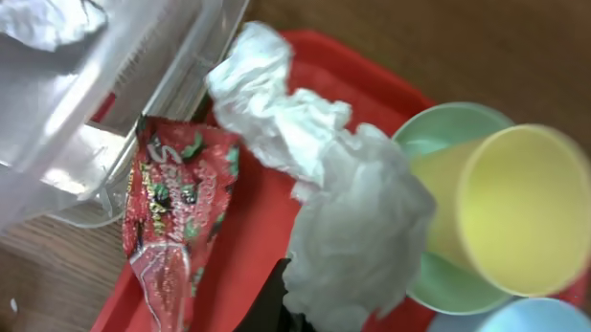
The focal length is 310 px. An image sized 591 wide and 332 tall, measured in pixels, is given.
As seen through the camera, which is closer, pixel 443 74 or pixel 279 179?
pixel 279 179

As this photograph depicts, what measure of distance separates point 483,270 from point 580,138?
0.737 feet

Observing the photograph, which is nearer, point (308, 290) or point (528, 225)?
point (308, 290)

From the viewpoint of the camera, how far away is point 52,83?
0.508 feet

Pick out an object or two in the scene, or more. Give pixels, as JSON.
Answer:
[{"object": "crumpled white paper napkin", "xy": [347, 221]}, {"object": "small red-and-clear wrapper", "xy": [170, 211]}, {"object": "pale green small bowl", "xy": [443, 135]}, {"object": "yellow cup", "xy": [514, 207]}]

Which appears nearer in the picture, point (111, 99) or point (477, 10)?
point (111, 99)

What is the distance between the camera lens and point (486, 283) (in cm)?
18.2

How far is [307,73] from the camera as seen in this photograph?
0.21 metres

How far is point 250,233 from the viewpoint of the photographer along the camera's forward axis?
0.641 feet

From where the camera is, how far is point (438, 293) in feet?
0.58

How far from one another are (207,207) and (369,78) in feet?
0.44

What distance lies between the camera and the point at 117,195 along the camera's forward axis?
0.582 feet

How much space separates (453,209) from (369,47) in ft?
0.46

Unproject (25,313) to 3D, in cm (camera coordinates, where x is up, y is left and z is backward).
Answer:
(-7.9, 14.5, -16.8)

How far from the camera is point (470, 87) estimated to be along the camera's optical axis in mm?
241

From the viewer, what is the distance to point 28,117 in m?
0.15

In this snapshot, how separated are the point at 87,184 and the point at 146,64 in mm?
88

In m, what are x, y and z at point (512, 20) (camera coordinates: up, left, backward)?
(0.122, -0.182, -0.255)
